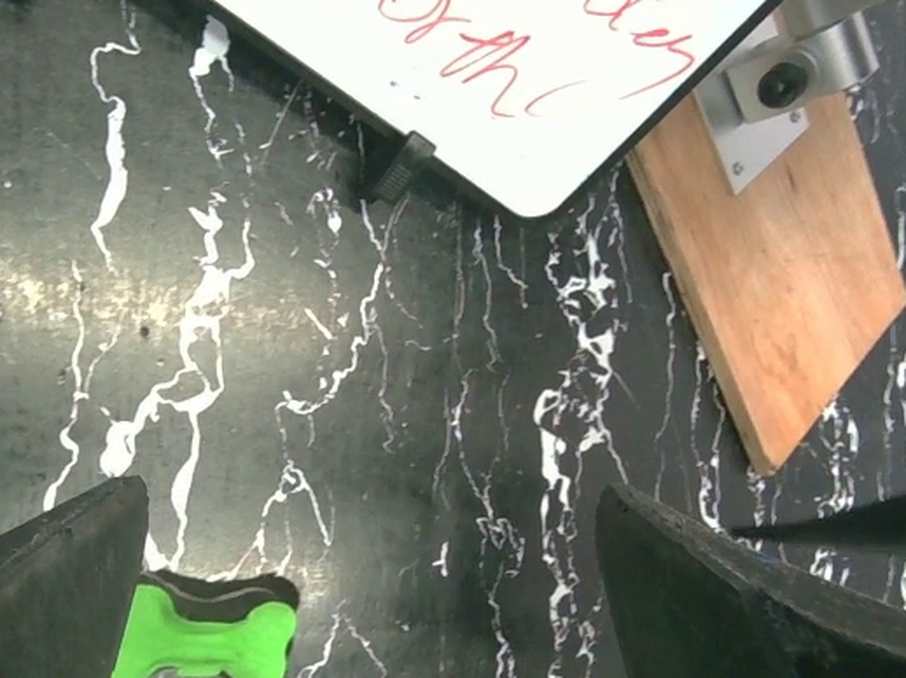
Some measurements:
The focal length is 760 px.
If the image is turned a quarter turn counterclockwise, does the wooden plank seen at (780, 255) end up higher or lower than the green eraser seen at (203, 649)?
Answer: higher
Would pushing the wooden plank seen at (780, 255) toward the gripper mean moving it rightward in the camera's view?
Answer: no
Treated as a south-up map, would the wooden plank seen at (780, 255) lie to the south of the green eraser seen at (203, 649)?
Answer: yes
